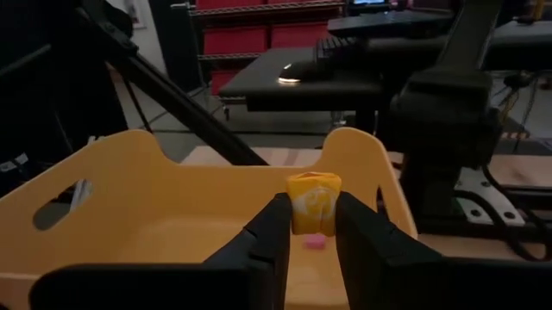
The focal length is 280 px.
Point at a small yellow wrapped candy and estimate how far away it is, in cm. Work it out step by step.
Location: (314, 204)
Endpoints: (311, 233), (314, 172)
Size in pixels = sqrt((314 - 311)^2 + (233 - 172)^2) = 61 px
Real size ≈ 2.1 cm
Depth = focal length * real size / size in pixels = 280 * 2.1 / 61 = 9.6 cm
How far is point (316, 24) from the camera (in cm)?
195.3
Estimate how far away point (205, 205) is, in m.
0.318
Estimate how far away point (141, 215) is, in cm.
30.5
